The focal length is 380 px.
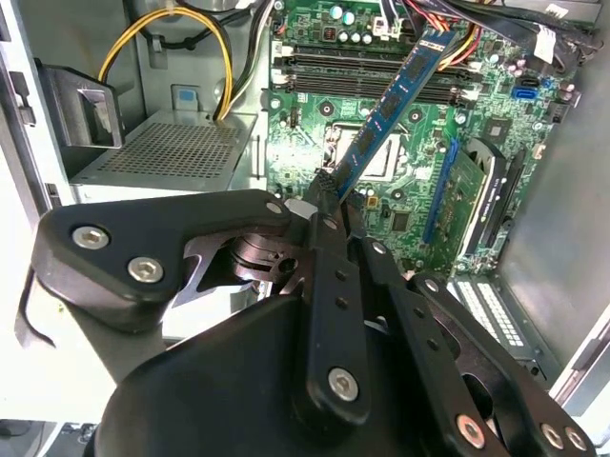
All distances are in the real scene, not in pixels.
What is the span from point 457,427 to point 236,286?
2.87 inches

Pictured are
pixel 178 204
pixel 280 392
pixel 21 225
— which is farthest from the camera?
pixel 21 225

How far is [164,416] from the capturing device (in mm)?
54

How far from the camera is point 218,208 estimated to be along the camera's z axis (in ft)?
0.326

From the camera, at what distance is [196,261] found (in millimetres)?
96

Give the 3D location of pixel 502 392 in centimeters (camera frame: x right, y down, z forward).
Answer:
(4.7, 4.0, 8.9)

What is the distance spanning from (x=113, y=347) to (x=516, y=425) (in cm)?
8.4

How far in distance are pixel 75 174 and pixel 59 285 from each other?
165mm

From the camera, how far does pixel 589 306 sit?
0.274 metres

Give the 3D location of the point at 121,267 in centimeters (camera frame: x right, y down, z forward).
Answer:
(-3.3, 0.7, 6.9)

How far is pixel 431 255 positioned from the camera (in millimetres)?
360

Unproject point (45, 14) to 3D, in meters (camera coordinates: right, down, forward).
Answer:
(-0.126, -0.103, 0.182)

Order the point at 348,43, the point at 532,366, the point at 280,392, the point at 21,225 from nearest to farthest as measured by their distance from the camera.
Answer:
the point at 280,392
the point at 21,225
the point at 348,43
the point at 532,366

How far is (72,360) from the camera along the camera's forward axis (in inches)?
2.72

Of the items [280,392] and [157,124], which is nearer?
[280,392]

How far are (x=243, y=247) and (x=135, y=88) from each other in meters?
0.257

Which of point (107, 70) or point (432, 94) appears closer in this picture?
point (107, 70)

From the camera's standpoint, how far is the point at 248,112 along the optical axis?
1.077 feet

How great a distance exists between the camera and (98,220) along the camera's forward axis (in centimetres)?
7.6

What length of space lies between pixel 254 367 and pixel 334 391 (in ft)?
0.050

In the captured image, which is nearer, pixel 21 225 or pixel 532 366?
pixel 21 225

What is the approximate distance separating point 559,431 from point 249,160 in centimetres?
29.3

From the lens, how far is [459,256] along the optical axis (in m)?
0.307
